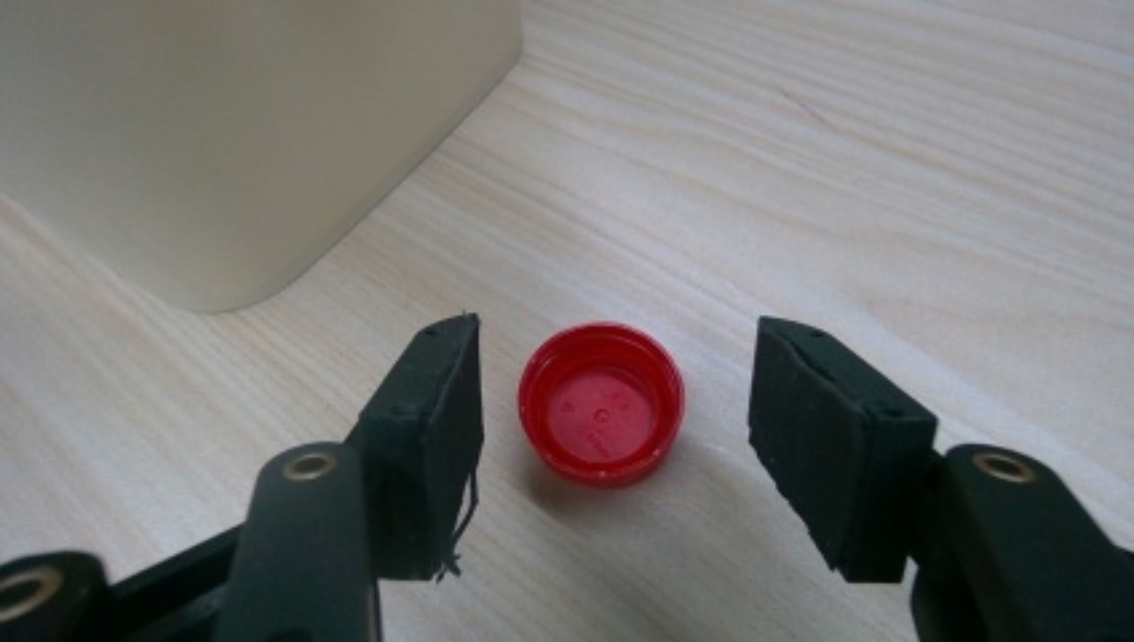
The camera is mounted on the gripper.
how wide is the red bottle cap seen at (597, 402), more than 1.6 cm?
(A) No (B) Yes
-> (B)
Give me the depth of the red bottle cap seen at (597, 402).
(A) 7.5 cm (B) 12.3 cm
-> (B)
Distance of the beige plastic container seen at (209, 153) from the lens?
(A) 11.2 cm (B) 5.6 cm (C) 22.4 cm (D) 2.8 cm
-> (A)
